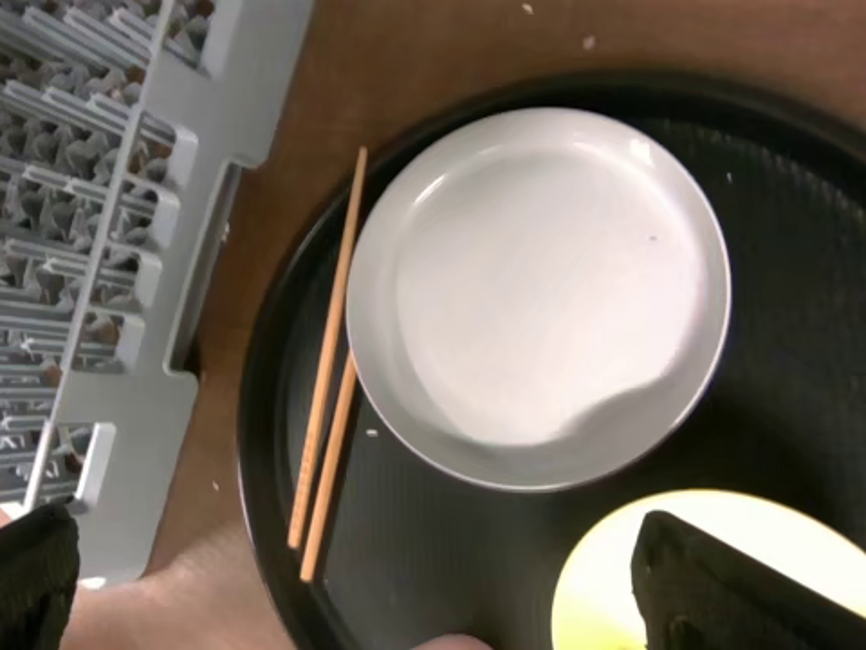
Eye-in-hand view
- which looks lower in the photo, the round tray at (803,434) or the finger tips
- The finger tips are lower in the photo.
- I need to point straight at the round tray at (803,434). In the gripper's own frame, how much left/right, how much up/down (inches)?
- It's 7.3in to the right and 2.7in down in the gripper's frame.
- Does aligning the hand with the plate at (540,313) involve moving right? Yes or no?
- Yes.
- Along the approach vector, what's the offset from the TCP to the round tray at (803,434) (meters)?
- About 0.127m, forward only.
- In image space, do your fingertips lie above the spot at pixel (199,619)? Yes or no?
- Yes.
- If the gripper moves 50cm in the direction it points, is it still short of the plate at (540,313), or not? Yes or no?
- No.
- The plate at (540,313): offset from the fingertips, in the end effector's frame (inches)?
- Measured from the fingertips in the gripper frame, the plate at (540,313) lies 3.7in to the right, 1.9in down and 8.0in forward.
